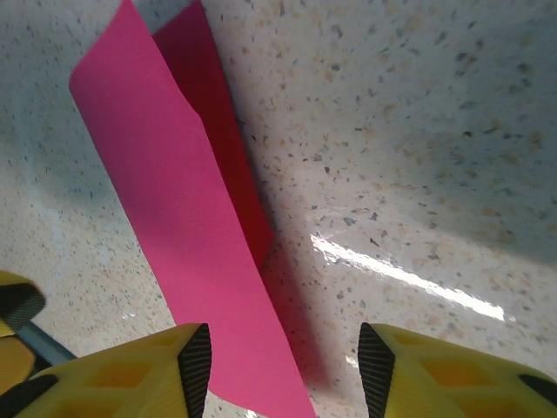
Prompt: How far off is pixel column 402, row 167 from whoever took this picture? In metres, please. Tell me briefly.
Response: That's 0.113 m.

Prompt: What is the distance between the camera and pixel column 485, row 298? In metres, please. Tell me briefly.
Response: 0.114 m, roughly.

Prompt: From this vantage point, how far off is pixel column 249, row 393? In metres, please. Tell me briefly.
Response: 0.182 m or so.

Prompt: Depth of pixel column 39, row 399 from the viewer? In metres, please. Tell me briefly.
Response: About 0.055 m from the camera.

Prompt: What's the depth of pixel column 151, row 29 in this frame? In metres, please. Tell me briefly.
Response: Pixel column 151, row 29 sits about 0.146 m away.

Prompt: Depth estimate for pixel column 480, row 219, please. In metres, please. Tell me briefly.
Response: The depth is 0.107 m.

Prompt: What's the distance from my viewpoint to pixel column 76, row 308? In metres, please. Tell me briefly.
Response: Maybe 0.285 m.

